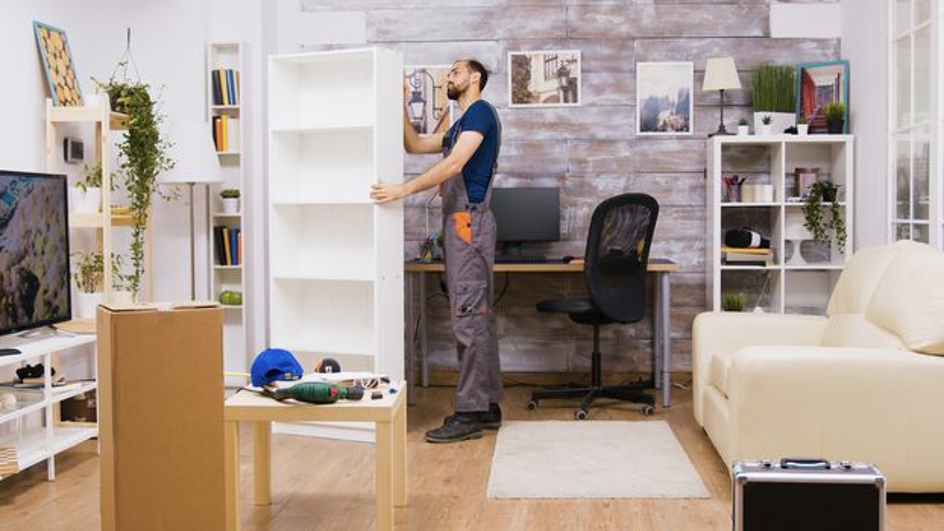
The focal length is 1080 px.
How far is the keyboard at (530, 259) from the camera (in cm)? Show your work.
Edges: (495, 260), (563, 260)
True size ≈ 38.7 cm
Apparent size = 563 - 495 = 68 px
Distance = focal length · true size / apparent size = 1080 · 38.7 / 68 = 614.6 cm
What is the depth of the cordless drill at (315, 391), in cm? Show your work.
Edges: (267, 392), (364, 392)
True size ≈ 29.6 cm
Apparent size = 364 - 267 = 97 px
Distance = focal length · true size / apparent size = 1080 · 29.6 / 97 = 329.6 cm
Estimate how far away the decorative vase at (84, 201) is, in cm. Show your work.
Edges: (70, 200), (101, 200)
True size ≈ 14.3 cm
Apparent size = 101 - 70 = 31 px
Distance = focal length · true size / apparent size = 1080 · 14.3 / 31 = 498.2 cm
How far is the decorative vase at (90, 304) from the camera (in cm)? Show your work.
Edges: (75, 301), (102, 301)
True size ≈ 12.5 cm
Apparent size = 102 - 75 = 27 px
Distance = focal length · true size / apparent size = 1080 · 12.5 / 27 = 500.0 cm
